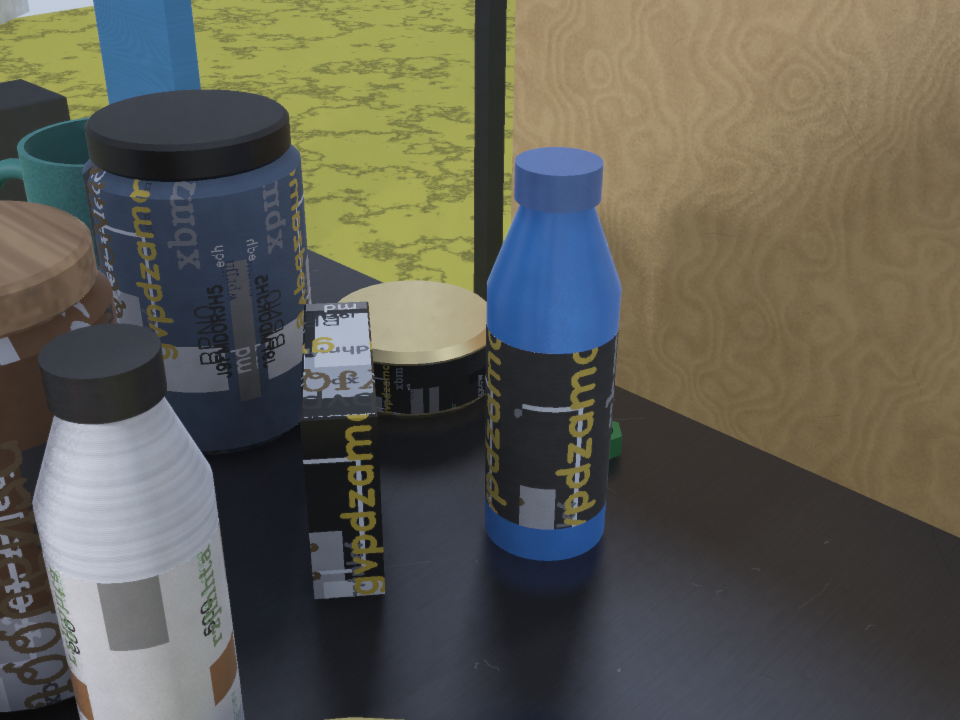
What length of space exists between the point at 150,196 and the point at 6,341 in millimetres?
139

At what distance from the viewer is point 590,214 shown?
0.383m

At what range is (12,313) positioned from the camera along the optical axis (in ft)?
0.998

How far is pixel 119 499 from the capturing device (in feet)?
0.939

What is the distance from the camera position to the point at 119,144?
1.413ft

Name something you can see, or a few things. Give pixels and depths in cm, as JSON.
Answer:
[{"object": "bottle", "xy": [132, 536], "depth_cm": 28.8}, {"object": "box", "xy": [341, 451], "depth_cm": 38.2}]

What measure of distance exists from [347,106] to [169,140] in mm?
3324

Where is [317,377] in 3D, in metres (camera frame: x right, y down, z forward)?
(-0.057, 0.006, 0.399)

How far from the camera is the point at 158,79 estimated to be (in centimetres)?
203.8

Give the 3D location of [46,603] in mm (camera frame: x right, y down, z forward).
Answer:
(-132, 74, 343)

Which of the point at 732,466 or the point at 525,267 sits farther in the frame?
the point at 732,466

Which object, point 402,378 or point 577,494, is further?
point 402,378

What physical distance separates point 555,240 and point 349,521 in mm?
122

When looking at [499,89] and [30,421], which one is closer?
[30,421]

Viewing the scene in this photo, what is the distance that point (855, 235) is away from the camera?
675 mm

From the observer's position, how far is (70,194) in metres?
0.513

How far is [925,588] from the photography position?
16.53 inches

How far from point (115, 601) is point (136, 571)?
0.011m
